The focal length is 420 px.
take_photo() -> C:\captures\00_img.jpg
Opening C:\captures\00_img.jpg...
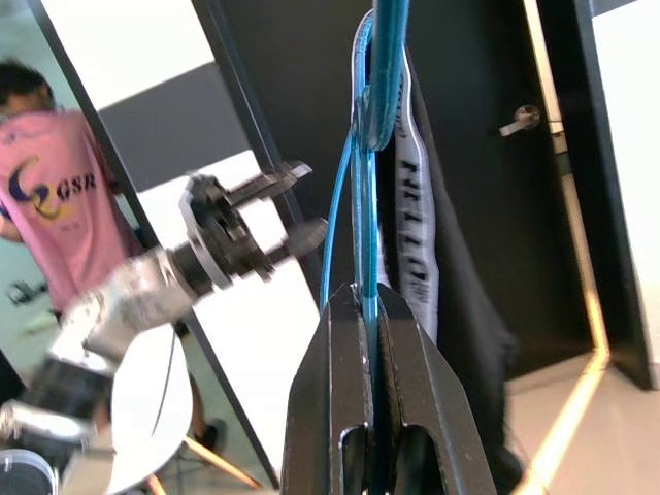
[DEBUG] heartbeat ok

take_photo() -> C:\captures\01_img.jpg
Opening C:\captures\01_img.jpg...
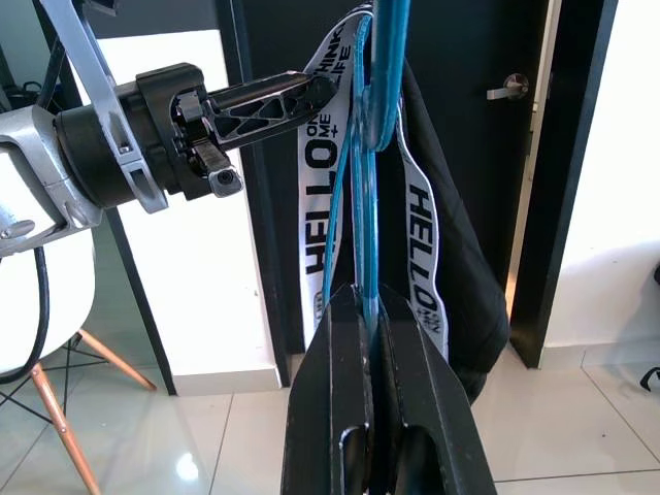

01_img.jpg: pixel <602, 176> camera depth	38.1 inches
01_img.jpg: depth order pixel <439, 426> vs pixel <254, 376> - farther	Pixel <254, 376>
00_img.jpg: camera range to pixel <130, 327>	13.7 inches
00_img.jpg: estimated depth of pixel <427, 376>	2.8 inches
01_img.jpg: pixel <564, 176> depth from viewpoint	38.5 inches
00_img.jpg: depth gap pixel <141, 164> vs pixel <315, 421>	37.0 inches
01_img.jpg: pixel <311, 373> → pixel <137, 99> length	6.4 inches
